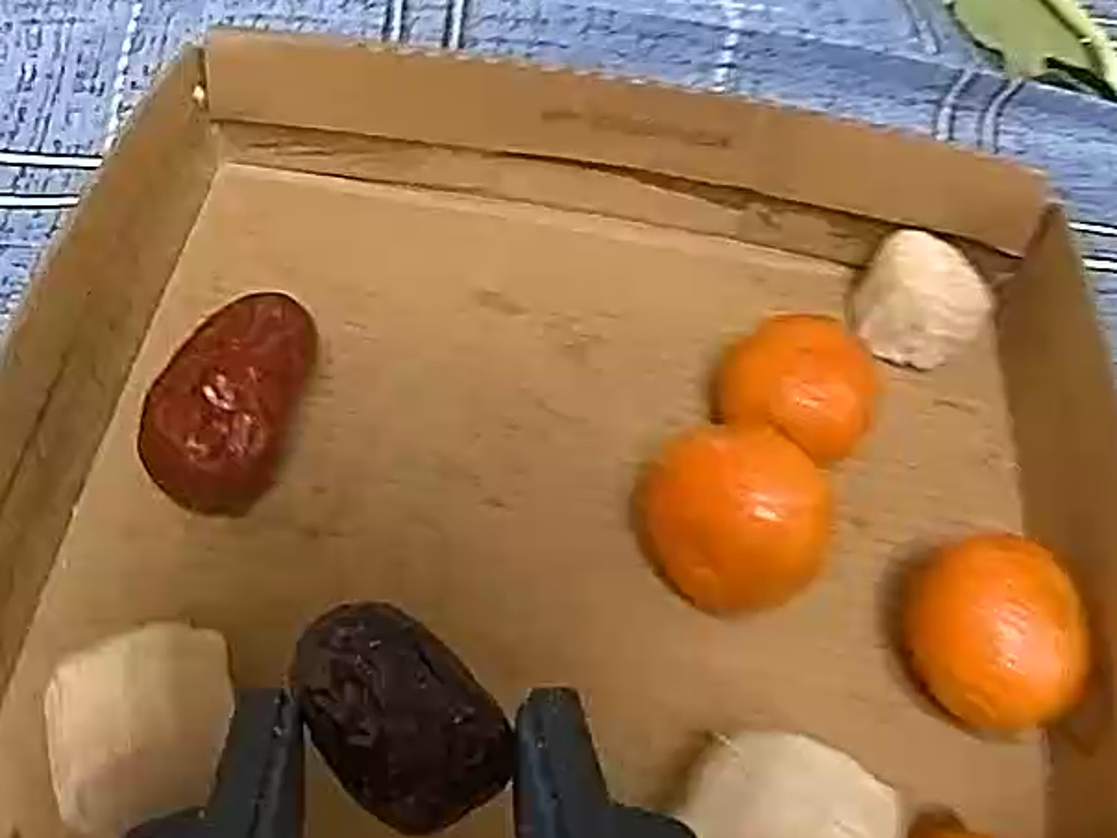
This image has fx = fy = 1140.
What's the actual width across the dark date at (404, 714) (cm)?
The dark date at (404, 714): about 1.8 cm.

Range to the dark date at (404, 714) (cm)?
Somewhere near 11.5 cm.

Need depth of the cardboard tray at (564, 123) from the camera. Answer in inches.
The camera is 9.6 in from the cardboard tray at (564, 123).

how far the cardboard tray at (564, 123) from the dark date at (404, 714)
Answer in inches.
Around 6.5 in, point to point.

